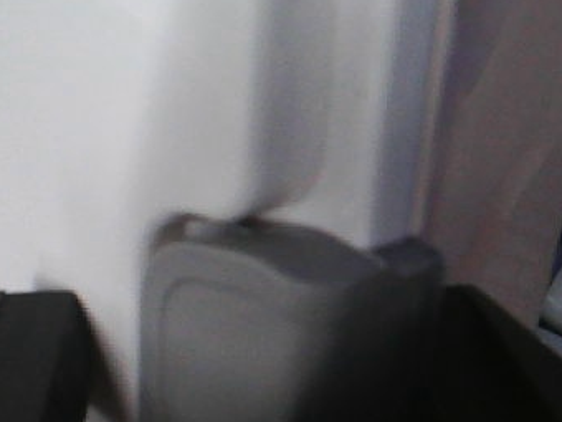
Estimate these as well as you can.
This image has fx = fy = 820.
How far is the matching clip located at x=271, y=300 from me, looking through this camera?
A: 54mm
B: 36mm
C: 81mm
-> C
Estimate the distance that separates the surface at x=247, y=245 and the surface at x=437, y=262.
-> 21mm
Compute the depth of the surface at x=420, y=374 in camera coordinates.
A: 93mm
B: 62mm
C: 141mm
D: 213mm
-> A
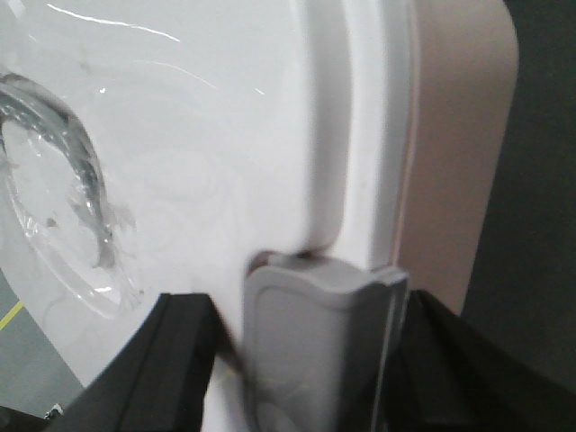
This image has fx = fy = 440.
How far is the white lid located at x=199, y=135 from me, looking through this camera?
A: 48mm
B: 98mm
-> B
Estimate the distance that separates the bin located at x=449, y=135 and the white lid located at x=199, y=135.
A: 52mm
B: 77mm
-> A
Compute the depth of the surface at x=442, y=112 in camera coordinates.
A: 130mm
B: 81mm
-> B
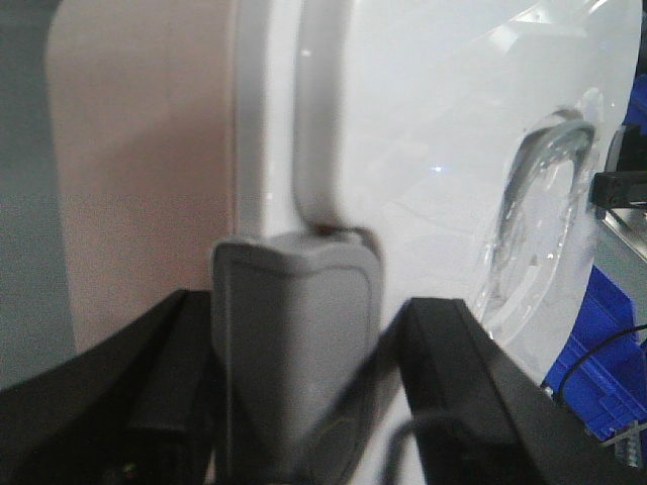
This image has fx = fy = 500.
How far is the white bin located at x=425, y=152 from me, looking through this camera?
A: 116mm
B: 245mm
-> A
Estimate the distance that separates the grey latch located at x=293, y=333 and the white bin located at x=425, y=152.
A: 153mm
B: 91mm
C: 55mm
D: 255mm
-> C
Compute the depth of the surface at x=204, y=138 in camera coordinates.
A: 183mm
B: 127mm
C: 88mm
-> C
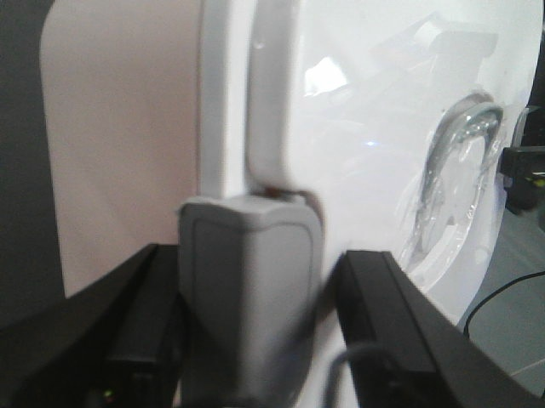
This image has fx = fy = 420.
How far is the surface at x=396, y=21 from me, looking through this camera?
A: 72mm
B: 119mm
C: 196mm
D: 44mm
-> B
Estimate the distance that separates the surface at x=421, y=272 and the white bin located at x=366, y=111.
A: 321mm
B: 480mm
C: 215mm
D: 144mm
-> D
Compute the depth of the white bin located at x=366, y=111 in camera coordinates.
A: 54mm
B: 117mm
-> B
